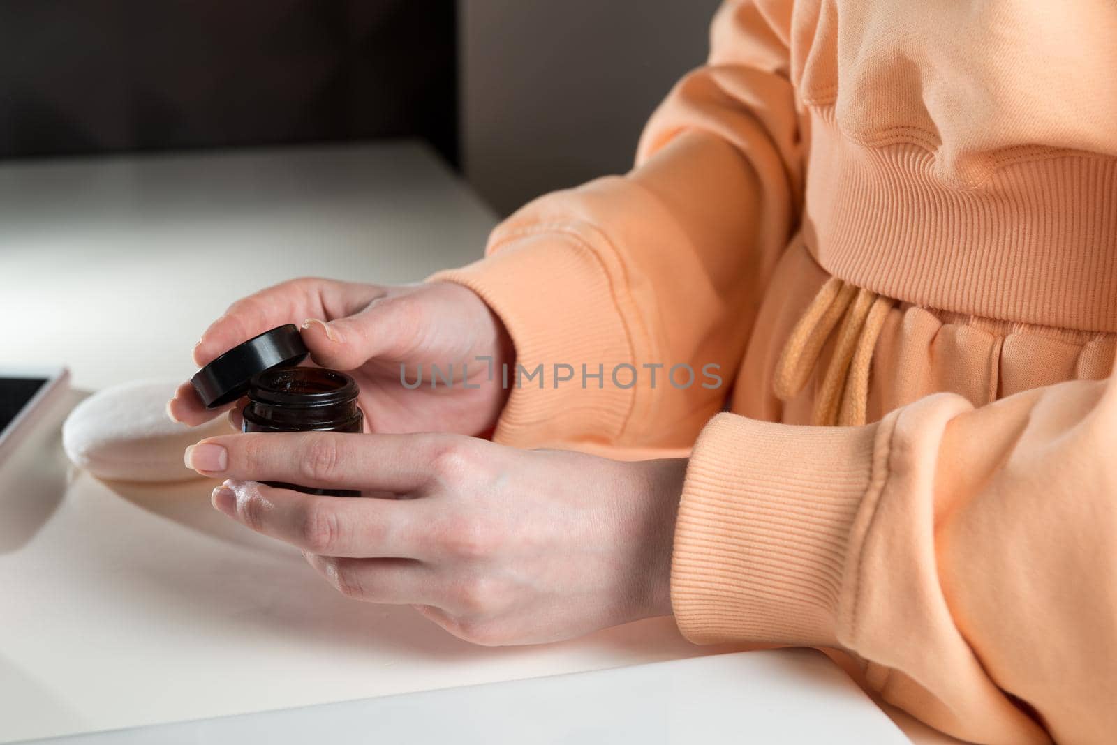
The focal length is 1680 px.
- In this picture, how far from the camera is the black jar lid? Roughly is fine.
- Roughly 59 cm
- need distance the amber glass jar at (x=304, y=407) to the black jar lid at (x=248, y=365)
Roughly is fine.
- Roughly 3 cm
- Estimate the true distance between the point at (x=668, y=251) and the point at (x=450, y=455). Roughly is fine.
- Roughly 24 cm
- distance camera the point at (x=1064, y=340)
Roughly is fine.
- Roughly 61 cm
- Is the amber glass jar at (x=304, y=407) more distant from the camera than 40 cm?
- Yes
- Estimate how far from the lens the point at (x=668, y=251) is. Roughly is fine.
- Roughly 76 cm
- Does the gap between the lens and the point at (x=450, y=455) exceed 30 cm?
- Yes
